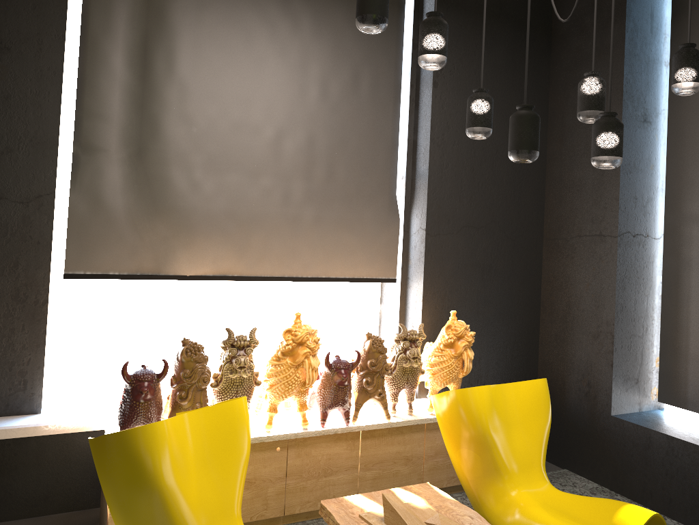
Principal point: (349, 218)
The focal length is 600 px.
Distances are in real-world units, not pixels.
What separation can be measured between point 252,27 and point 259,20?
0.07 m

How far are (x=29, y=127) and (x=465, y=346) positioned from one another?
282 centimetres

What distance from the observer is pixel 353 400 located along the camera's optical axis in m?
3.98

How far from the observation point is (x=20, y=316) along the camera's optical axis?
3271mm

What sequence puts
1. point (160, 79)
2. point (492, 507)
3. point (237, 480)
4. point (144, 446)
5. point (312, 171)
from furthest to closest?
point (312, 171), point (160, 79), point (492, 507), point (237, 480), point (144, 446)

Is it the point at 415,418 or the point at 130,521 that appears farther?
the point at 415,418

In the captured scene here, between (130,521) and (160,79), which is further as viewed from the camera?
(160,79)

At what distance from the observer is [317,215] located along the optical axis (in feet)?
13.3

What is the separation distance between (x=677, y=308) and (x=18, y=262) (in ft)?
13.7

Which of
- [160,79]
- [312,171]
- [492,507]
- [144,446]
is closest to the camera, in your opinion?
[144,446]

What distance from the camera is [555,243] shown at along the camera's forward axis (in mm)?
4607

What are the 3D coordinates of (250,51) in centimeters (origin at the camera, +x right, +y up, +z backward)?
(-63, 107, -387)

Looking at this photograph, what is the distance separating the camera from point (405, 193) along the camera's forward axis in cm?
440

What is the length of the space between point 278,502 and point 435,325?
5.23ft

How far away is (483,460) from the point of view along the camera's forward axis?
304 centimetres

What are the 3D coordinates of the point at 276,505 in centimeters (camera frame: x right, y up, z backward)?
(-40, -156, -329)

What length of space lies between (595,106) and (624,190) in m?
1.59

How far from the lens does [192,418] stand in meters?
2.47

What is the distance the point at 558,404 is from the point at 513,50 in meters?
2.68

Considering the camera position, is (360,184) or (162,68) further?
(360,184)

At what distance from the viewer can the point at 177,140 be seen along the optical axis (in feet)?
11.9

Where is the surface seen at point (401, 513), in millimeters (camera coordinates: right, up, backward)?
(232, -1304, -2678)

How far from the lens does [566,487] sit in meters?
4.06
